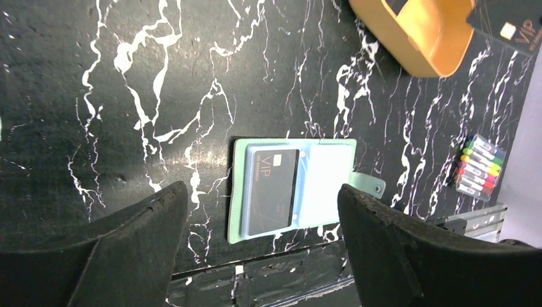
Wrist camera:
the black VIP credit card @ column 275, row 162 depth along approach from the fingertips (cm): 8.6
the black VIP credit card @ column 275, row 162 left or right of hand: right
